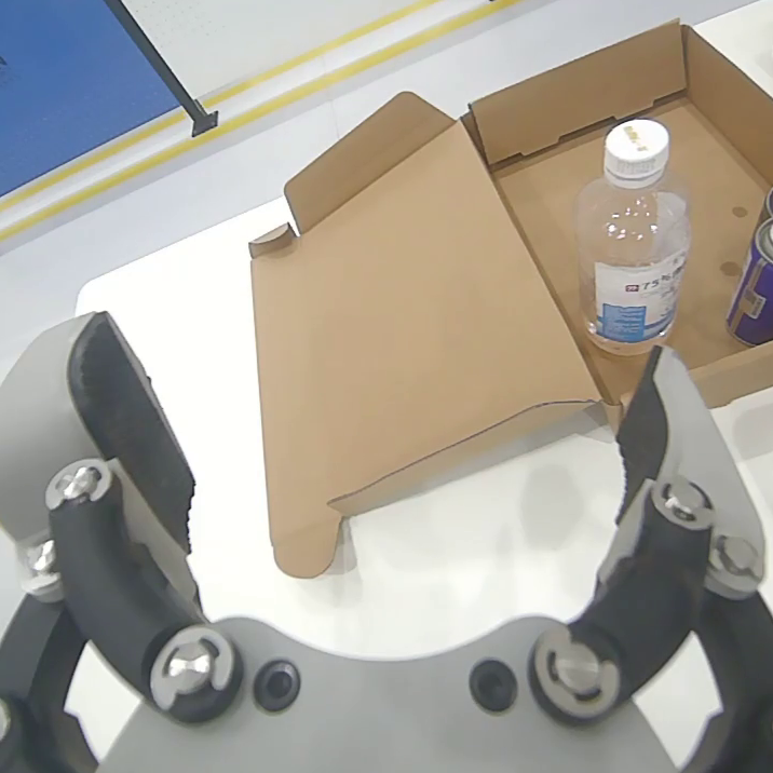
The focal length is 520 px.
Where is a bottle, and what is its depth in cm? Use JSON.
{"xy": [633, 213], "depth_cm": 27.8}
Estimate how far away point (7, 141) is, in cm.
236.3
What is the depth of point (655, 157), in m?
0.250
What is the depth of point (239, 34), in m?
2.220
